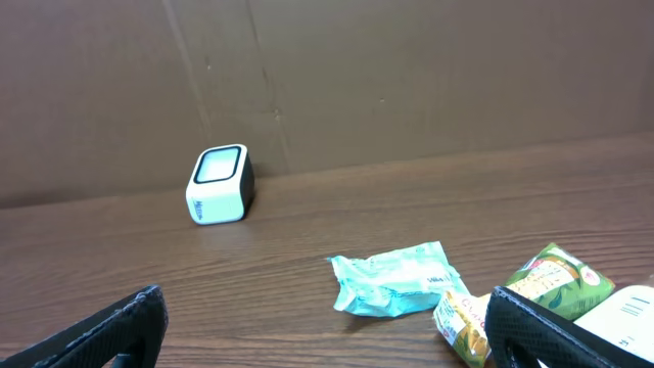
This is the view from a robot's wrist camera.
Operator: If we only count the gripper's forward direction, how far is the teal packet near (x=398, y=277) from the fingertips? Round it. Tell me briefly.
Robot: Estimated 0.18 meters.
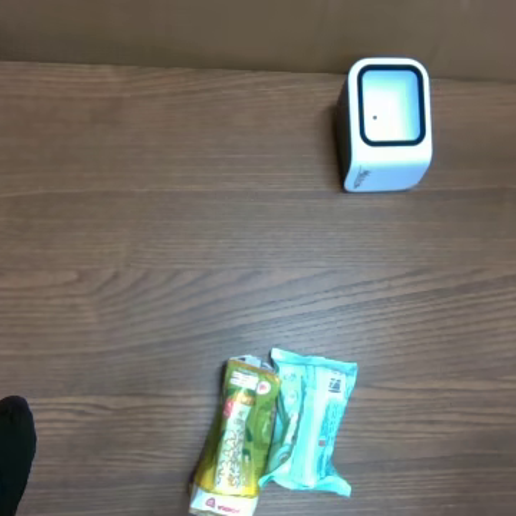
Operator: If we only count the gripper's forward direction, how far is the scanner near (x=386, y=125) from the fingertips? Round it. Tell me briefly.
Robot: Estimated 0.42 meters.
